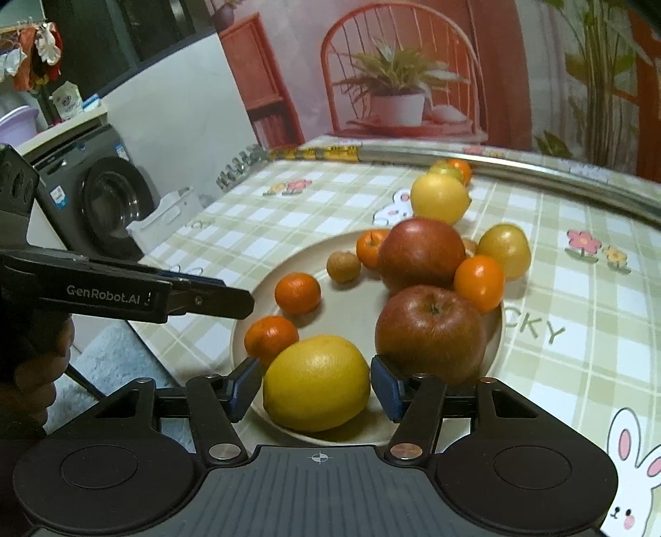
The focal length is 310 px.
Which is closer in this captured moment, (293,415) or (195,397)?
(195,397)

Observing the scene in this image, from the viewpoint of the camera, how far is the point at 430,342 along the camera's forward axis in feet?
0.48

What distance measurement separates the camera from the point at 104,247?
1.07 meters

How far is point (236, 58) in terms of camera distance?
0.76 metres

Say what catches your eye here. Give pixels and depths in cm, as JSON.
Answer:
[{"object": "yellow fruit", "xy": [317, 382], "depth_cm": 12.3}]

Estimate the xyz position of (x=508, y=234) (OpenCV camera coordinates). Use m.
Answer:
(0.150, -0.043, 0.206)

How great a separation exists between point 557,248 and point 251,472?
31.9 cm

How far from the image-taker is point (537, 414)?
0.06 m

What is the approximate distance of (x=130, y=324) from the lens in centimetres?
33.9

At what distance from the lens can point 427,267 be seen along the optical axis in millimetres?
202

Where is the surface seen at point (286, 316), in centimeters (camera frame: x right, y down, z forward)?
(-2.7, 2.3, 26.3)

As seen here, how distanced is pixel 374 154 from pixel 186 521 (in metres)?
0.51

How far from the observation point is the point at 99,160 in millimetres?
1048

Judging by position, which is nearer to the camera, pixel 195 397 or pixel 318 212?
pixel 195 397

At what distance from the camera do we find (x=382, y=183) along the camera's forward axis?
416 millimetres

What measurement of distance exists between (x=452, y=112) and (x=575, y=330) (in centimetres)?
64.1

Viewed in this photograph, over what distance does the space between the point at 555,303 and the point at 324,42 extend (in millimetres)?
799

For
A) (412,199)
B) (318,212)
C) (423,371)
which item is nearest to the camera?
(423,371)
